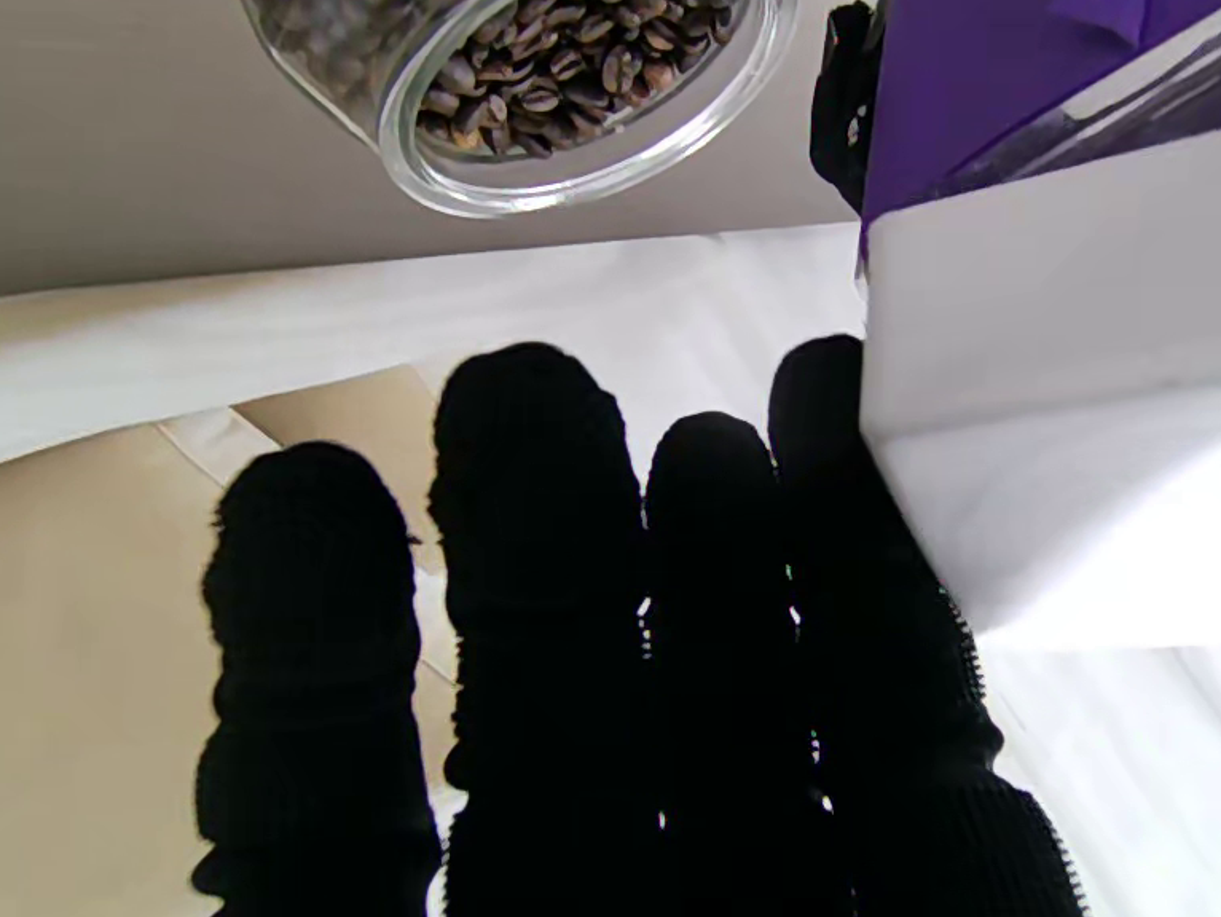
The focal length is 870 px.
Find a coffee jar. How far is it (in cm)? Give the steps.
Location: (534, 58)
Edges: (284, 72), (770, 72)
Span in pixels = 770 - 284 = 486 px
True span: about 10.7 cm
Depth = focal length * true span / span in pixels = 870 * 10.7 / 486 = 19.2 cm
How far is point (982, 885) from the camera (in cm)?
9.5
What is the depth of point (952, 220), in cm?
9.6
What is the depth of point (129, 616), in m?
0.346
